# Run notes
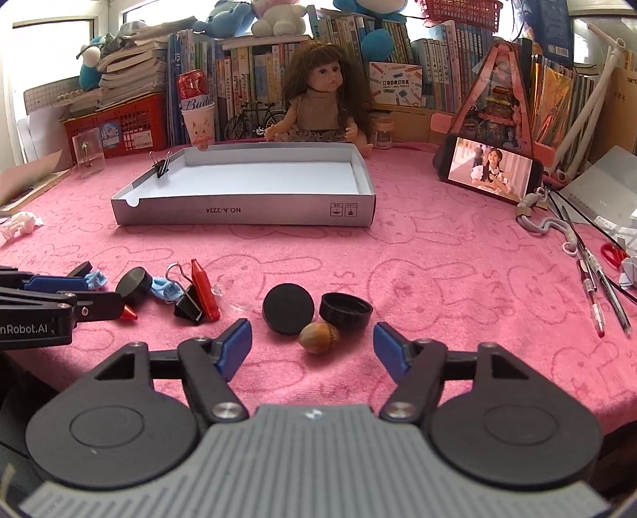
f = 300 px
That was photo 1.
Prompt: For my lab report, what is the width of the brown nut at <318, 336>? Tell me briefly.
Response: Side to side, the width of the brown nut at <318, 336> is about 2.1 cm.

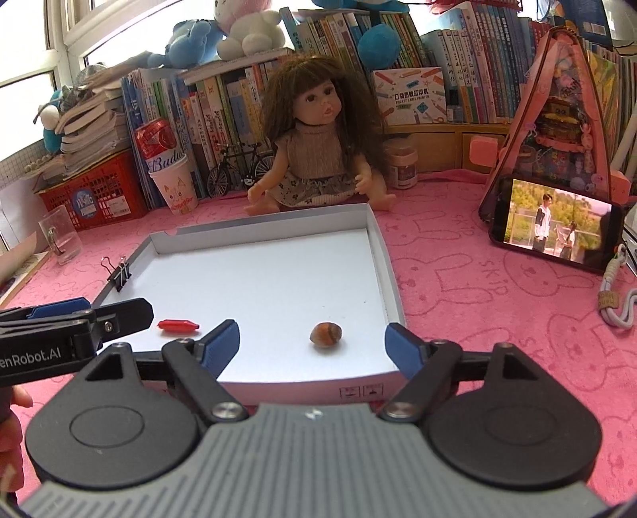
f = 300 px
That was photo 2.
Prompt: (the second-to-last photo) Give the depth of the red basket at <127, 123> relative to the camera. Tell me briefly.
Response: In camera coordinates, the red basket at <127, 123> has a depth of 61.0 cm.

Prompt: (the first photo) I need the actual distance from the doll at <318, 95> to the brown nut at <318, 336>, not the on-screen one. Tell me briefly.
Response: As the crow flies, the doll at <318, 95> to the brown nut at <318, 336> is 49.6 cm.

